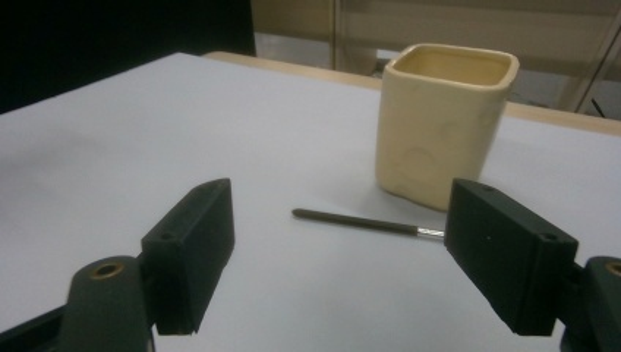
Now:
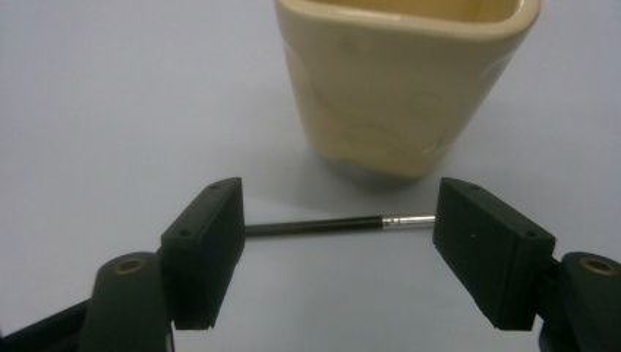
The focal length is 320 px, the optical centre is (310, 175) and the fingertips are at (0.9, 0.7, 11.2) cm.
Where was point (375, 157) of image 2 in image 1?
[419, 181]
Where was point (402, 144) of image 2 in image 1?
[438, 165]
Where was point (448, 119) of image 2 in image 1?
[467, 142]
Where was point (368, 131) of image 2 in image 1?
[418, 152]
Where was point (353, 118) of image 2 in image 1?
[411, 141]
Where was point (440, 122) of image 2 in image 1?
[462, 144]
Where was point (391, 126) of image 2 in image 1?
[432, 148]
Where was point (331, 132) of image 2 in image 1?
[394, 157]
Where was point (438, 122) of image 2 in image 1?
[461, 144]
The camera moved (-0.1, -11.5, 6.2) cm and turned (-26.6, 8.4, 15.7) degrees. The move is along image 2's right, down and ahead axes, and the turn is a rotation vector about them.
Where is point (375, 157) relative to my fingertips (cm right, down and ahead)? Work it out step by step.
Same point in image 1: (419, 181)
Lens distortion: small
Without the rotation = (419, 181) rotated by (26.6, -8.4, -15.7) degrees = (354, -1)
Parallax in y = -1 − 157 = -158 px
Pixels from centre = -1 − 175 = -176 px
Depth = (focal length × move down − pixels from centre × move ahead) ÷ parallax = (320 × (-11.5) − (-176) × 6.2) ÷ (-158) = (-3680 − (-1091.2)) ÷ (-158) = -2588.8 ÷ (-158) = 16.4 cm
Right of the camera = (x − centre x) × depth ÷ focal length = (375 − 310) × 16.4 ÷ 320 = 3.3 cm
Down from the camera = (y − centre y) × depth ÷ focal length = (157 − 175) × 16.4 ÷ 320 = -0.9 cm
Offset = (right, down, depth) − fingertips = (3.3, -0.9, 16.4) − (0.9, 0.7, 11.2) = (2.4, -1.6, 5.2) cm
Between the fingers? no
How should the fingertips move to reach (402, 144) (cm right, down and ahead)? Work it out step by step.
Same point in image 1: (438, 165)
Lens distortion: small
Without the rotation = (438, 165) rotated by (26.6, -8.4, -15.7) degrees = (371, -26)
Parallax in y = -26 − 144 = -170 px
Pixels from centre = -26 − 175 = -201 px
Depth = (focal length × move down − pixels from centre × move ahead) ÷ parallax = (320 × (-11.5) − (-201) × 6.2) ÷ (-170) = (-3680 − (-1246.2)) ÷ (-170) = -2433.8 ÷ (-170) = 14.3 cm
Right of the camera = (x − centre x) × depth ÷ focal length = (402 − 310) × 14.3 ÷ 320 = 4.1 cm
Down from the camera = (y − centre y) × depth ÷ focal length = (144 − 175) × 14.3 ÷ 320 = -1.4 cm
Offset = (right, down, depth) − fingertips = (4.1, -1.4, 14.3) − (0.9, 0.7, 11.2) = (3.2, -2.1, 3.1) cm
Between the fingers? no
